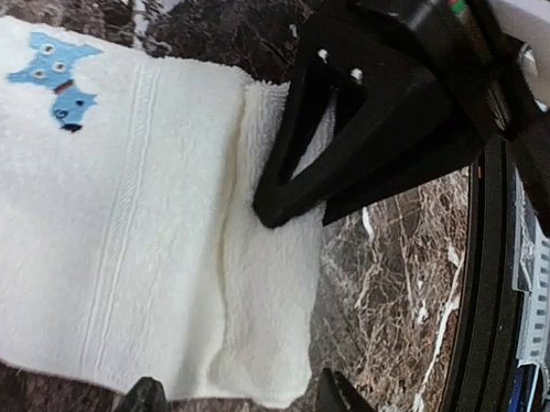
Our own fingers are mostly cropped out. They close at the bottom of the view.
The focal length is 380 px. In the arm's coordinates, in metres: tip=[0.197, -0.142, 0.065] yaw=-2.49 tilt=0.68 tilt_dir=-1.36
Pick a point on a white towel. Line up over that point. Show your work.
White towel: at (77, 235)
Going straight down, the gripper lands at: (199, 352)
Offset right in the picture: about -0.047 m
Offset up in the picture: about 0.046 m
Picture right, in the arm's axes = (cos(yaw), sin(yaw)) = (cos(-2.49), sin(-2.49)) = (-0.795, -0.606)
Picture up, in the arm's axes = (-sin(yaw), cos(yaw)) = (0.606, -0.795)
Move = offset right * picture right + offset up * picture up = -0.047 * (-0.795, -0.606) + 0.046 * (0.606, -0.795) = (0.065, -0.008) m
Target = tip + move = (0.197, -0.142) + (0.065, -0.008) = (0.262, -0.150) m
Distance to move = sqrt(0.065^2 + (-0.008)^2) = 0.065 m
Lined up before moving (within 0.02 m)? 0.065 >= 0.02, so no
